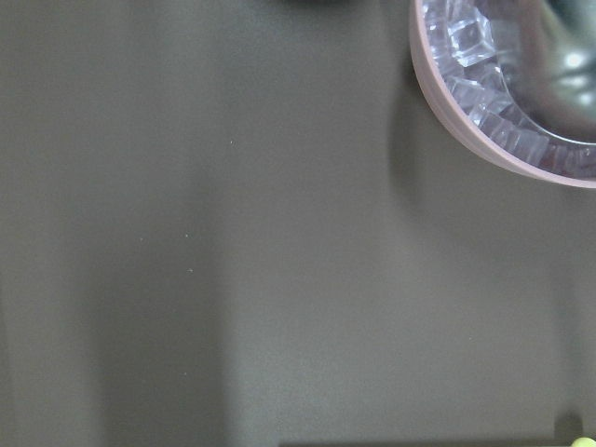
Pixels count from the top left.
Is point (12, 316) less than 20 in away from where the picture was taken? yes
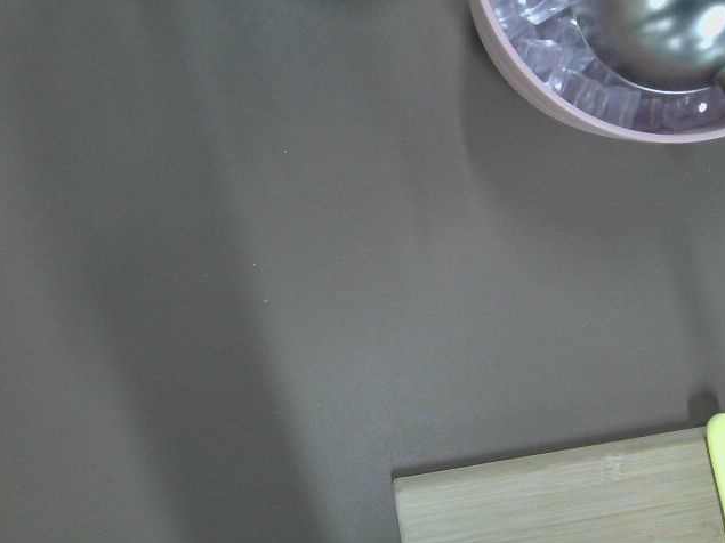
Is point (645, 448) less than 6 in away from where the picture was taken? no
